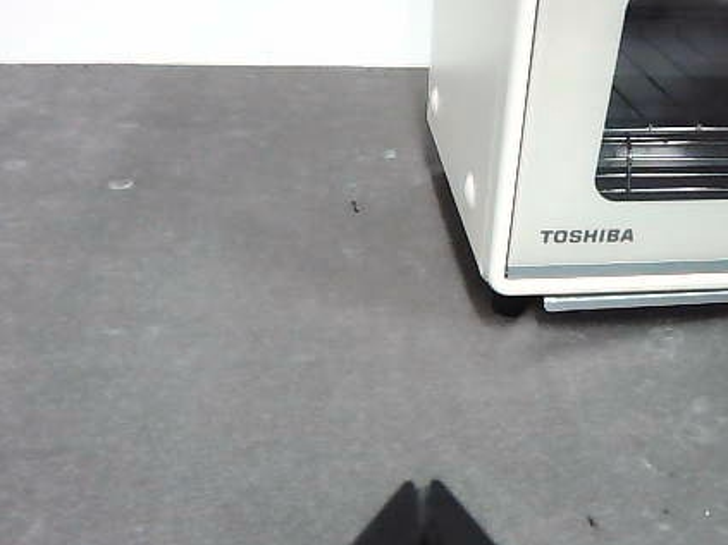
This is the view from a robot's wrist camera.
<question>camera to pixel (x=370, y=162) distance pls</question>
<answer>about 0.534 meters</answer>
<question>camera to pixel (x=412, y=327) distance pls</question>
<answer>about 0.368 meters</answer>
<question>camera to pixel (x=362, y=167) distance pls</question>
<answer>about 0.528 meters</answer>
<question>camera to pixel (x=74, y=353) distance pls</question>
<answer>about 0.349 meters</answer>
<question>camera to pixel (x=80, y=483) distance pls</question>
<answer>about 0.283 meters</answer>
